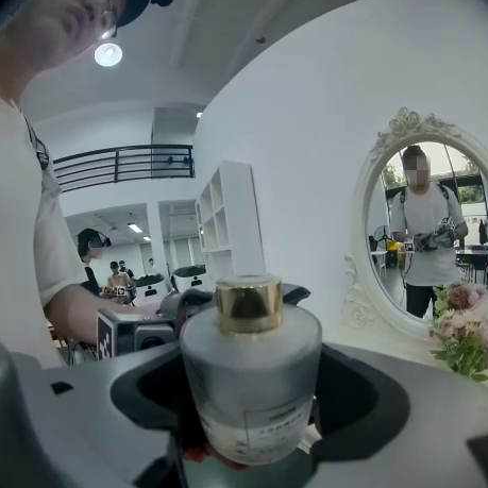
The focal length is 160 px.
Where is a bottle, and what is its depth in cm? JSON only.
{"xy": [250, 350], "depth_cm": 5.8}
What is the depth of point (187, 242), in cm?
418.2
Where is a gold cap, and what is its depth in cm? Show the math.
Pixel: (248, 301)
Edge pixels: (217, 305), (282, 302)
Apparent size = sqrt((282 - 217)^2 + (305 - 302)^2) = 65 px
True size ≈ 2.7 cm
Depth = focal length * true size / apparent size = 160 * 2.7 / 65 = 6.6 cm
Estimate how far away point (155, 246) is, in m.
3.346
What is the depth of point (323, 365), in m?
0.065
